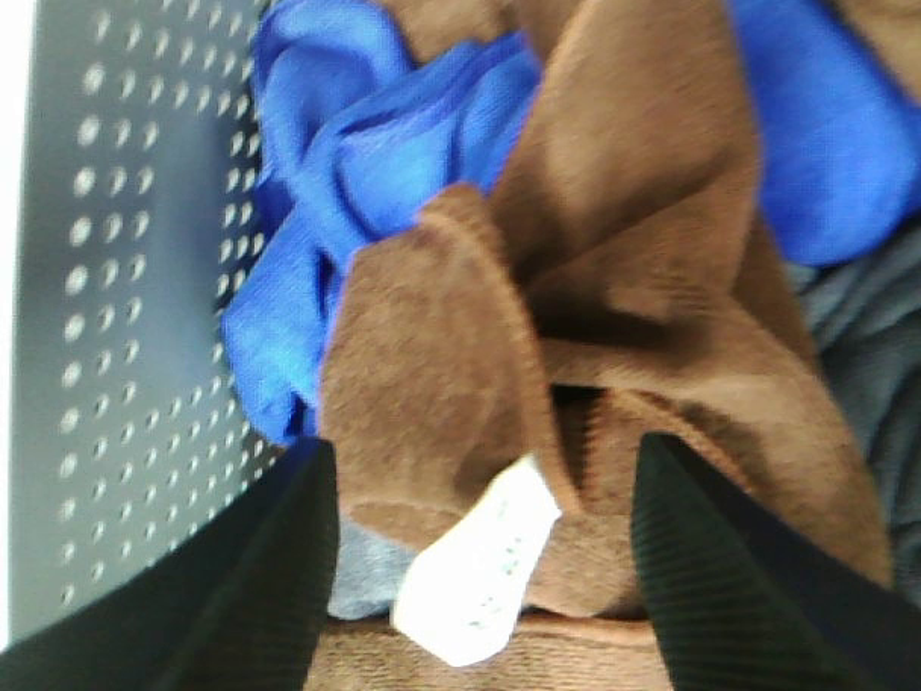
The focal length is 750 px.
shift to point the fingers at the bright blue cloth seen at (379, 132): left 2.3 centimetres; up 4.5 centimetres
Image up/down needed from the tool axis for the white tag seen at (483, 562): down
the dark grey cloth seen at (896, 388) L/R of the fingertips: right
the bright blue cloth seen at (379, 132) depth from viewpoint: 17.8 centimetres
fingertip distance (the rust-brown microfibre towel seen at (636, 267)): 5.6 centimetres
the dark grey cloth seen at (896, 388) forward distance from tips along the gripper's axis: 7.1 centimetres
